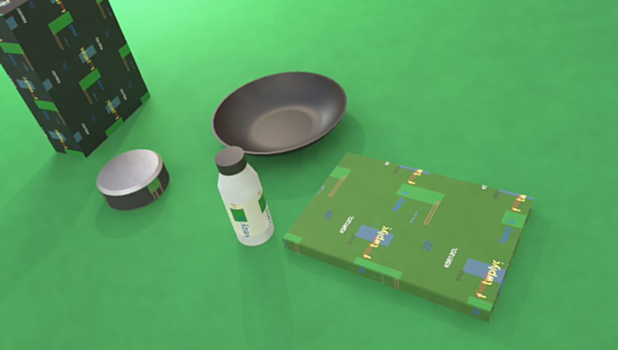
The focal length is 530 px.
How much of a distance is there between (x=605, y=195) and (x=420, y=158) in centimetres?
20.0

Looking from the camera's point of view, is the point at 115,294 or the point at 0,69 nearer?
the point at 115,294

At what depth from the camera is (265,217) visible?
1.870 ft

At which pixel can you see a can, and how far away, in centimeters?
(133,179), 64.8 centimeters

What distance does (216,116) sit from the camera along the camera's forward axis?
72.4cm

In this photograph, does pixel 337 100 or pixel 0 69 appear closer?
pixel 337 100

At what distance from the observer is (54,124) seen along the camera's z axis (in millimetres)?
732

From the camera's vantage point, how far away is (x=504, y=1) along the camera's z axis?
2.933 feet

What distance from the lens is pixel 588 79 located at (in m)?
0.70

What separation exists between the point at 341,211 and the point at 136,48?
2.031 feet

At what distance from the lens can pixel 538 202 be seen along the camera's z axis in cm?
56.1

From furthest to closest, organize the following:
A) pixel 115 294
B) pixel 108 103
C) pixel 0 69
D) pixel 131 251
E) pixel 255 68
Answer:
1. pixel 0 69
2. pixel 255 68
3. pixel 108 103
4. pixel 131 251
5. pixel 115 294

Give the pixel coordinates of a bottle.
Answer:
(243,197)

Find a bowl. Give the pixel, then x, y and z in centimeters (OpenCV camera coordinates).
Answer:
(279, 113), at (-4.2, -8.8, 75.5)

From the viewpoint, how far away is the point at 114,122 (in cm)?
79.5

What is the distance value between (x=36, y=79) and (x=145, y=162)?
0.17m

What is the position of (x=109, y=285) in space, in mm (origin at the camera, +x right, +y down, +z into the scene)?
(-216, 120, 575)

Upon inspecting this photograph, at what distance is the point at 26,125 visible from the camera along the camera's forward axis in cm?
85.5

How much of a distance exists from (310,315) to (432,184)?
199mm

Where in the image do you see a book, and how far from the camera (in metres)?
[415,232], 0.539 metres

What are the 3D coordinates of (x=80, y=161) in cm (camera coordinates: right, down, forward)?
(-32.6, -1.9, 75.6)
